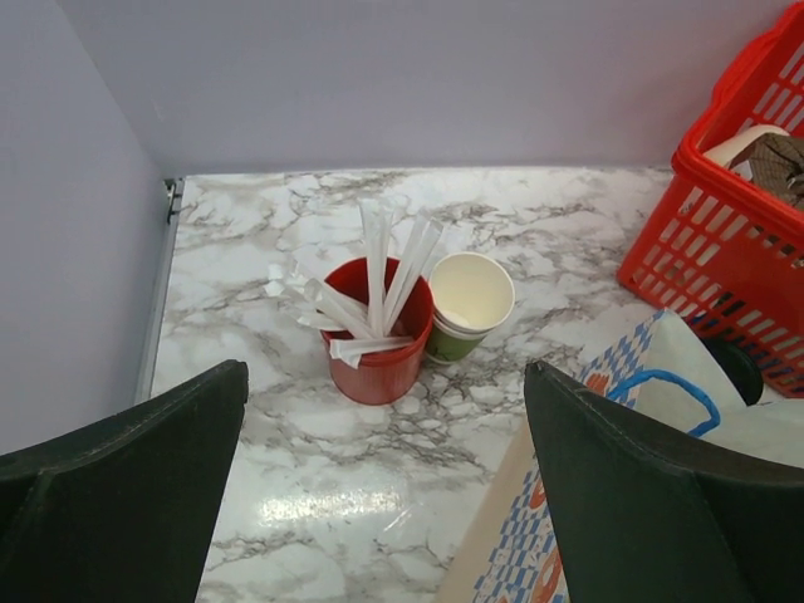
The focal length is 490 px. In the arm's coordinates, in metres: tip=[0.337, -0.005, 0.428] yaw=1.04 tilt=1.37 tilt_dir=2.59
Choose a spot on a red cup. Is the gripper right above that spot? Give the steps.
Red cup: at (383, 376)
Where the gripper would land: (374, 515)
Gap right in the picture ≈ 0.005 m
Gap up in the picture ≈ 0.113 m
Picture right, in the arm's axes = (cos(yaw), sin(yaw)) = (cos(1.04), sin(1.04)) = (0.506, 0.862)
Picture up, in the arm's axes = (-sin(yaw), cos(yaw)) = (-0.862, 0.506)
Move = gap right × picture right + gap up × picture up = 0.005 × (0.506, 0.862) + 0.113 × (-0.862, 0.506) = (-0.095, 0.061) m
Target = tip + move = (0.337, -0.005) + (-0.095, 0.061) = (0.242, 0.056) m
Distance to move = √((-0.095)² + 0.061²) = 0.113 m
Lined up (within 0.02 m)? 0.113 ≥ 0.02, so no
